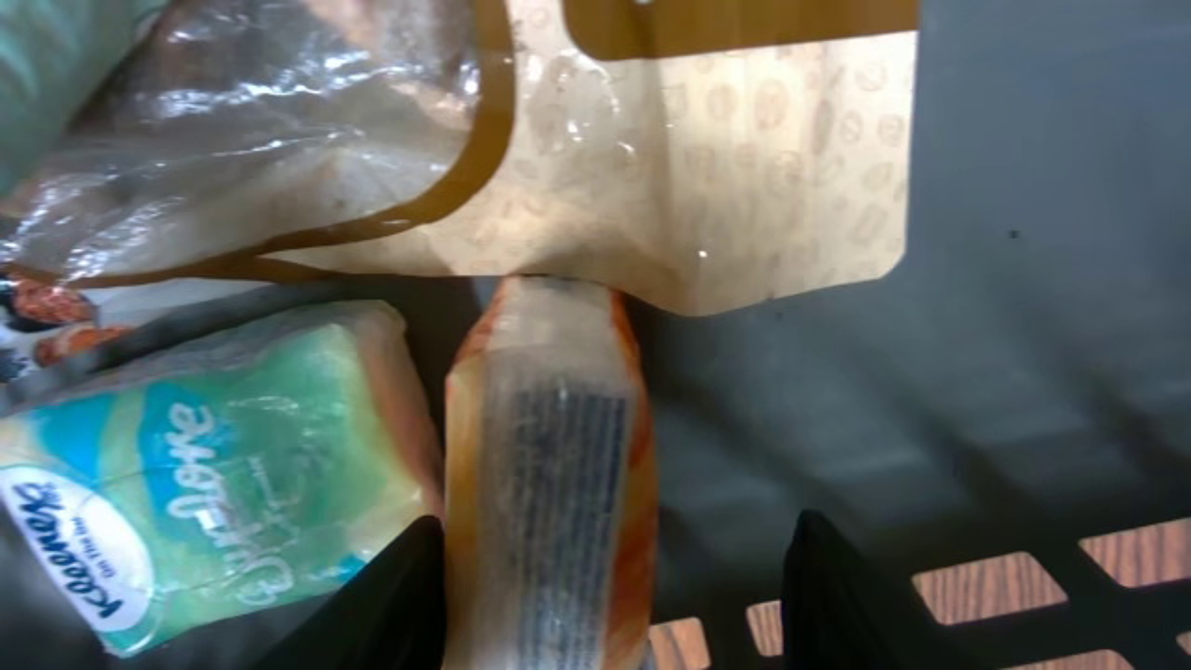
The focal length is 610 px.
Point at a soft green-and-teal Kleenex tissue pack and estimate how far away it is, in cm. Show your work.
Position in the image: (213, 482)
Opposite edges: (181, 347), (264, 607)
Size in pixels = √((264 - 181)² + (607 - 347)²) = 273 px
Real size ≈ 5.1 cm
Depth = focal length · real size / size in pixels = 610 · 5.1 / 273 = 11.4 cm
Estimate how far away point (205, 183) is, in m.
0.099
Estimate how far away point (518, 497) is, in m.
0.079
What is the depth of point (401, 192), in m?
0.105
